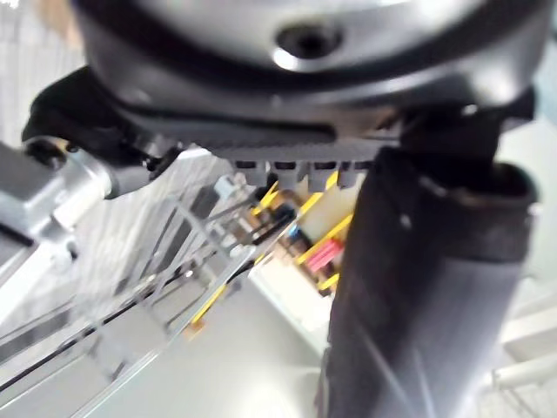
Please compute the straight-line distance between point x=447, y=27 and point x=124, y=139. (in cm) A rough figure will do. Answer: Around 20 cm
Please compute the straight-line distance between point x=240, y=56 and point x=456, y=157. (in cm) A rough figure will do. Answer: Around 4 cm
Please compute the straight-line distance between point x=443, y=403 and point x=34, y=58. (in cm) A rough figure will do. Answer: Around 108 cm
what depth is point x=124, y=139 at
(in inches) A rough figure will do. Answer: Around 7 in
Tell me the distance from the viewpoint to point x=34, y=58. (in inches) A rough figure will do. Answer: Around 27 in
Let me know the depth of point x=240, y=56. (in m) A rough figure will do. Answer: Around 0.04 m
